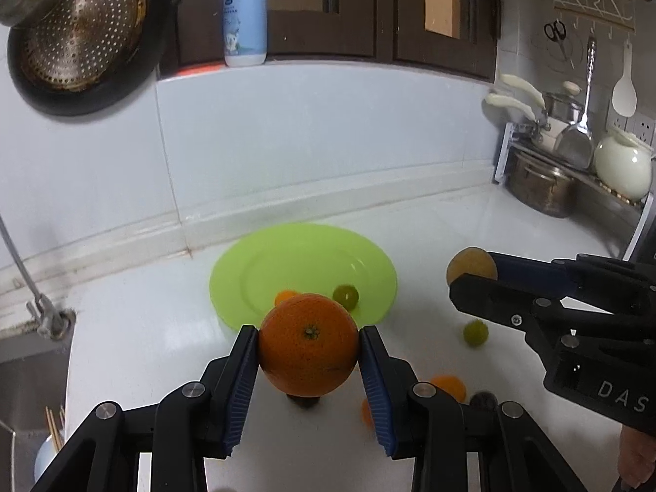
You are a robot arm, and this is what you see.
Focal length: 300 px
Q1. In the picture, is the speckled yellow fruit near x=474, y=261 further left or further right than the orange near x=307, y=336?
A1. Right

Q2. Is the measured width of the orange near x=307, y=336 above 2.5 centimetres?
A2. Yes

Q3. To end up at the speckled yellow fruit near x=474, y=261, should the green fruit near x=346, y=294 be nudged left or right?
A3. Right

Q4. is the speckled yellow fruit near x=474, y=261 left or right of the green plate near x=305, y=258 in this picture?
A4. Right

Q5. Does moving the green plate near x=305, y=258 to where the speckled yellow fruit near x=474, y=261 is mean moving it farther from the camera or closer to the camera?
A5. Closer

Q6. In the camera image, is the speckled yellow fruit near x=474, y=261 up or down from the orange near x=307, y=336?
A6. Up

